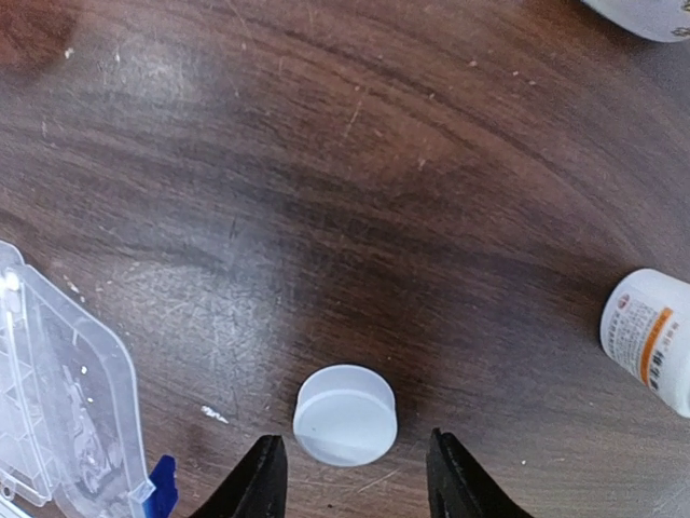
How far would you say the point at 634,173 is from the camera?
0.087 m

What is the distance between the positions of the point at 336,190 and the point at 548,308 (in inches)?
2.73

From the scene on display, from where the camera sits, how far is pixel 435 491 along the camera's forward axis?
0.239 ft

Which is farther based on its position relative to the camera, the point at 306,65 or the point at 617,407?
the point at 617,407

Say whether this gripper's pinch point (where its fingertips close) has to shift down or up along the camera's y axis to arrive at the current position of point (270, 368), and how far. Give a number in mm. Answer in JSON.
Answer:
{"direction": "up", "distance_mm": 22}

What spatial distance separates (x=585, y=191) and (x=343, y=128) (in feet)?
0.230

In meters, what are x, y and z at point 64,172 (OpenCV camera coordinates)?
(-0.088, -0.026, 0.087)

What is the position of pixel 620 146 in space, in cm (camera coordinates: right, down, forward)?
(8.1, -3.3, 8.5)

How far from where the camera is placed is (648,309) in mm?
77

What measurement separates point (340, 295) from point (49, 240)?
3.83 inches

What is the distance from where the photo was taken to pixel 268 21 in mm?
79

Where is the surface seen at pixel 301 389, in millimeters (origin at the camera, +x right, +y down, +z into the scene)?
(-14, 38, 100)

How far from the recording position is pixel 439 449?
0.262 feet

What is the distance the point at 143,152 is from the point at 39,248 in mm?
55

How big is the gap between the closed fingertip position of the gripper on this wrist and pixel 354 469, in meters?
0.025

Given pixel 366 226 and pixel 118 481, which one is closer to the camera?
pixel 366 226

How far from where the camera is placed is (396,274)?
9.4cm

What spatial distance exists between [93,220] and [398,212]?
0.089 m

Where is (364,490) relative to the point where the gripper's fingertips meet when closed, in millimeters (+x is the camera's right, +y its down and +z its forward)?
(4, 29, 20)

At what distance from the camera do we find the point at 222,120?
0.085m

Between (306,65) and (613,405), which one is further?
(613,405)

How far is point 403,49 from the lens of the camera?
8.1 cm

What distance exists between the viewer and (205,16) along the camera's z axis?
78 millimetres

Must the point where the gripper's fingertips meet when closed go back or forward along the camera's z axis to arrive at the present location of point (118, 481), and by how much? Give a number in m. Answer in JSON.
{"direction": "forward", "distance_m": 0.022}

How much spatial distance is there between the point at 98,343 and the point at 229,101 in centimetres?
8.7
